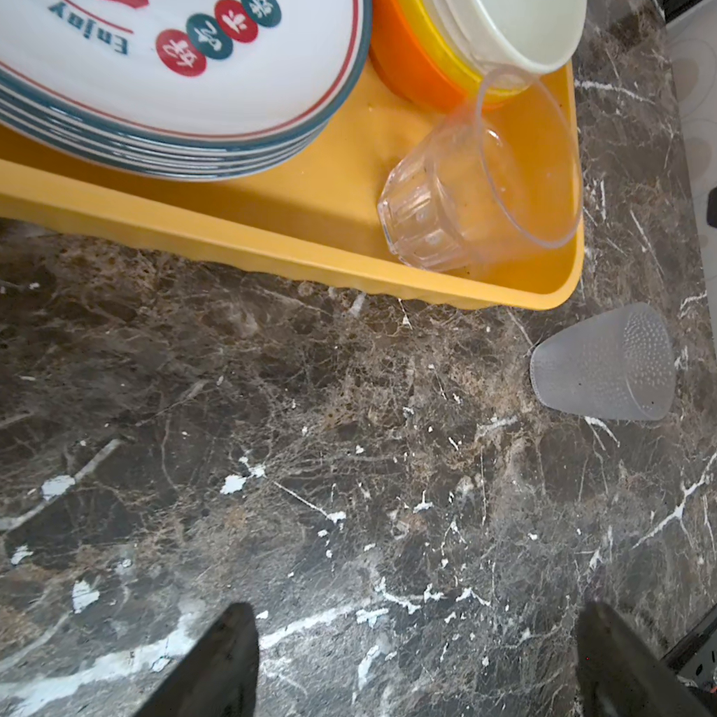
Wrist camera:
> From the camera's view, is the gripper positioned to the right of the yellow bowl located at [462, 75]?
nope
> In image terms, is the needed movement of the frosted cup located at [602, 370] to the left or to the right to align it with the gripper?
left
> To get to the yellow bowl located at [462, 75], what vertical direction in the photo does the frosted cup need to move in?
up
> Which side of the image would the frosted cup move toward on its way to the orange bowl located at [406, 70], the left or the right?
left
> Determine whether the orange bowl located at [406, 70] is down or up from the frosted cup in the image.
up
